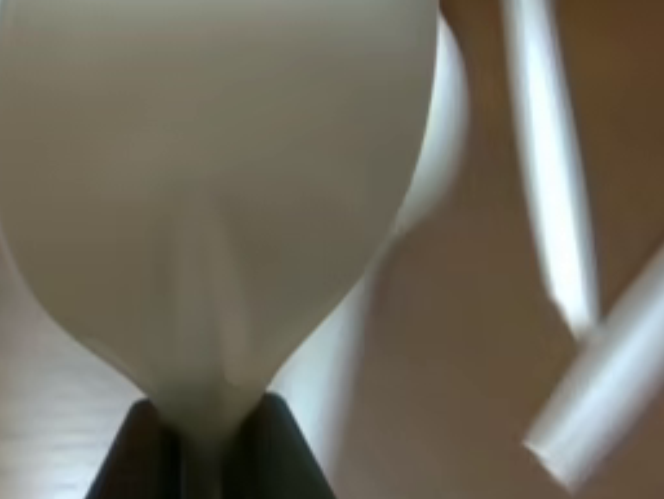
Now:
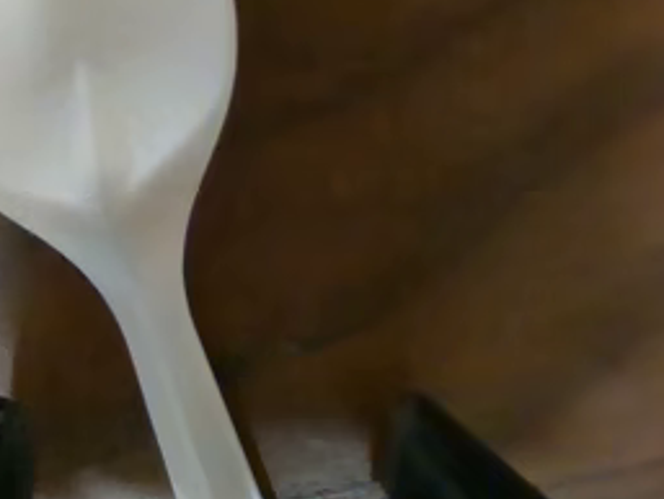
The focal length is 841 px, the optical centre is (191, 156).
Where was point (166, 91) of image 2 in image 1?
out of view
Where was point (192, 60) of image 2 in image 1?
out of view
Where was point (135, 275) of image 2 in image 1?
out of view
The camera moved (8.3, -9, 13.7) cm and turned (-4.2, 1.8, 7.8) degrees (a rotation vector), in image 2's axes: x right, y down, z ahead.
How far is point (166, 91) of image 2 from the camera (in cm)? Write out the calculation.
Match in image 1: out of view, so can't triangulate
Depth by eye: about 9.0 cm
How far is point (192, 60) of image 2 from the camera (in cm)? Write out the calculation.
Match in image 1: out of view, so can't triangulate
Depth by eye: about 8.9 cm
